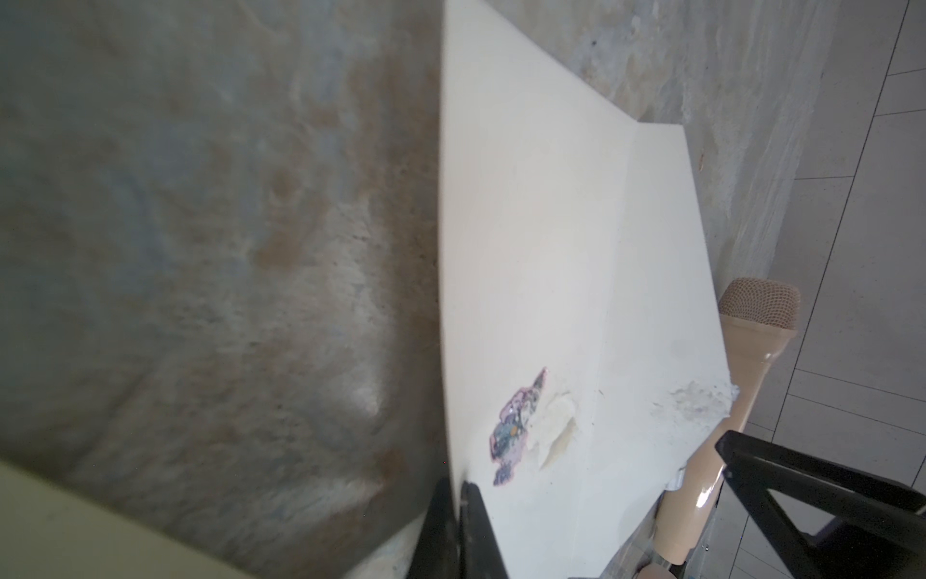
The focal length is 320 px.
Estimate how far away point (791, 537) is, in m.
0.148
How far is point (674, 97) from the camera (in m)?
0.144
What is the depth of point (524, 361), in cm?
10.8
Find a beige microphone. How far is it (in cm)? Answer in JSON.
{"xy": [760, 304], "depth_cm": 23.4}
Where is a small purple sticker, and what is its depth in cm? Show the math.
Location: (509, 435)
Opposite edges: (494, 484), (524, 388)
Apparent span = √((524 − 494)² + (484 − 388)²) = 101 px
Actual span ≈ 3.3 cm
Distance = focal length × actual span ÷ apparent span = 320 × 3.3 ÷ 101 = 10.5 cm
